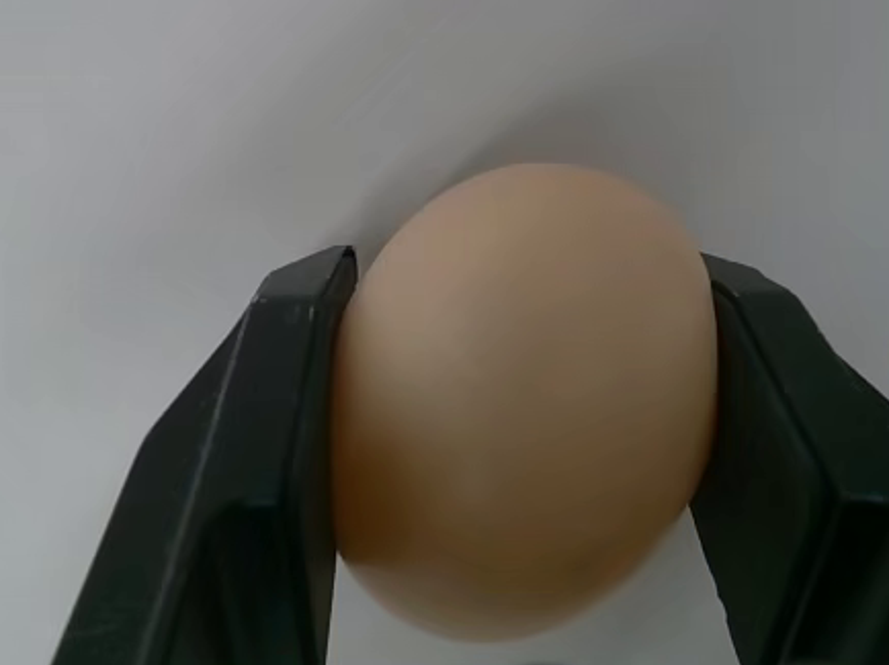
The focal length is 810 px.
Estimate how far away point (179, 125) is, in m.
0.101
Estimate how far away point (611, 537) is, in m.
0.071
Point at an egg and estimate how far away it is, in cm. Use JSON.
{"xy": [527, 357], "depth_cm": 7.0}
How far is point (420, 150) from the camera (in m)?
0.098
